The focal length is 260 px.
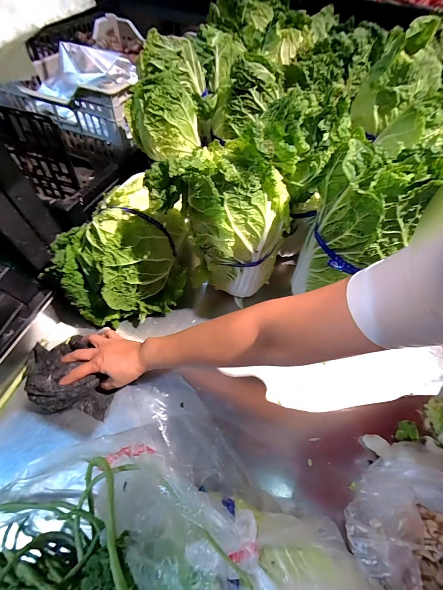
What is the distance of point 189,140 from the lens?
53.4 centimetres

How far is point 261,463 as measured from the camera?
0.401 m

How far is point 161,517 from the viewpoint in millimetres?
258

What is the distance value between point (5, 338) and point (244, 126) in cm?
56.3

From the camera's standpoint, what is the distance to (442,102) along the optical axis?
18.01 inches

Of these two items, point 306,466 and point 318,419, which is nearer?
point 306,466

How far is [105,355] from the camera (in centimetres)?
41.0

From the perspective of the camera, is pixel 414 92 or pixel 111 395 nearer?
pixel 111 395

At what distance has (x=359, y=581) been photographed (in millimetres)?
253

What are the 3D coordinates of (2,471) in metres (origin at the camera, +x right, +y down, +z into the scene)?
(-0.337, 0.273, 0.390)

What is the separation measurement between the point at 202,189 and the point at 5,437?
0.493m

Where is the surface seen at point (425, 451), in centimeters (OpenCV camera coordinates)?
(32.8, 25.4, 41.1)

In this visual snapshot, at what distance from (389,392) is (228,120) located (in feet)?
1.907

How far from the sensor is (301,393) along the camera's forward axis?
46.6 centimetres

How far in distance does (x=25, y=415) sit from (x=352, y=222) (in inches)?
22.80

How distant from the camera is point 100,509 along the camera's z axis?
0.303 meters

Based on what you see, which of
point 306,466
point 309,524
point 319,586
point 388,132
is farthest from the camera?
point 388,132

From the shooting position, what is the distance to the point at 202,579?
0.208m

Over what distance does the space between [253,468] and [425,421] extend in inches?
12.28

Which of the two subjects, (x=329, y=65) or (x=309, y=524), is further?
(x=329, y=65)

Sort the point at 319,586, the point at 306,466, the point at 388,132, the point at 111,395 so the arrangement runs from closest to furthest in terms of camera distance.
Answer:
the point at 319,586 → the point at 306,466 → the point at 111,395 → the point at 388,132

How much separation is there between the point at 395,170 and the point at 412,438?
0.420 metres

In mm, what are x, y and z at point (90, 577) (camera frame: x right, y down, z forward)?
(-122, 263, 230)
